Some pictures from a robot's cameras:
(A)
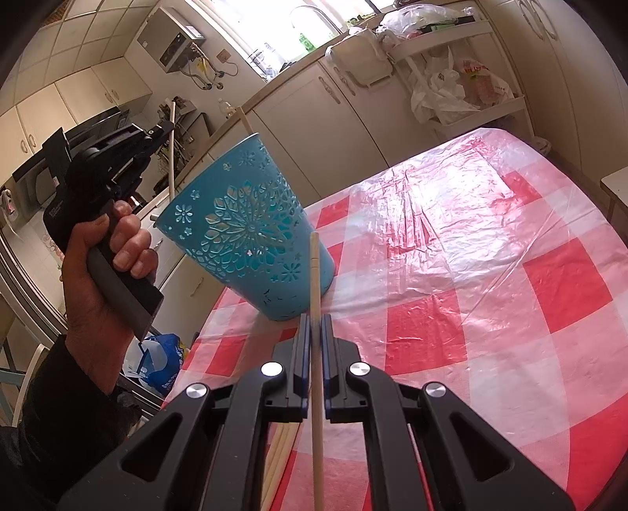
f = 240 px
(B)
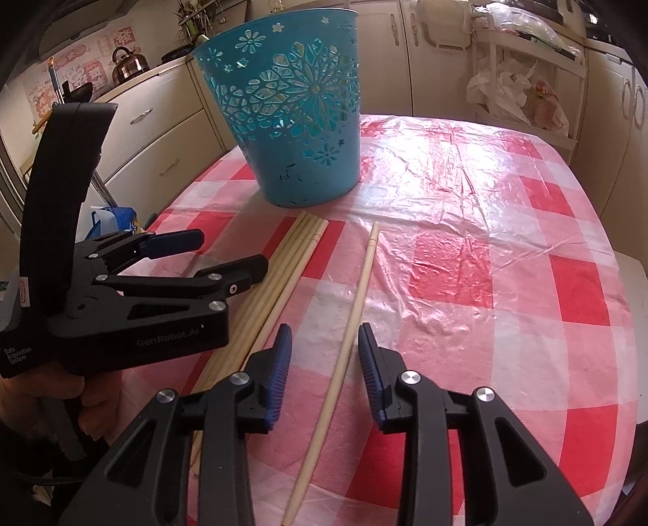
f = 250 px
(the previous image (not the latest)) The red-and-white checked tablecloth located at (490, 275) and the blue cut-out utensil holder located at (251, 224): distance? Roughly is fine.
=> 7in
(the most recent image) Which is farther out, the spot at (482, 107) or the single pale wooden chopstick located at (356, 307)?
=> the spot at (482, 107)
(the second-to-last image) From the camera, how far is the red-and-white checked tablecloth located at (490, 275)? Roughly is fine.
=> 5in
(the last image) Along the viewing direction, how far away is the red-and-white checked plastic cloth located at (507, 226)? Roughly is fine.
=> 6in
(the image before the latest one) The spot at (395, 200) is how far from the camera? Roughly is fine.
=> 11in
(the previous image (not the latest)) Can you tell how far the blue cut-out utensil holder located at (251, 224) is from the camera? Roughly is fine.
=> 7in
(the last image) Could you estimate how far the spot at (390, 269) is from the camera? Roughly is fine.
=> 6in
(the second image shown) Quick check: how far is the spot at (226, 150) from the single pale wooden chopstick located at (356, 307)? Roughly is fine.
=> 62in
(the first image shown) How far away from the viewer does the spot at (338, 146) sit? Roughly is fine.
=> 38in
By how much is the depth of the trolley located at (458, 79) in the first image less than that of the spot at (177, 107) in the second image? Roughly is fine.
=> 18in
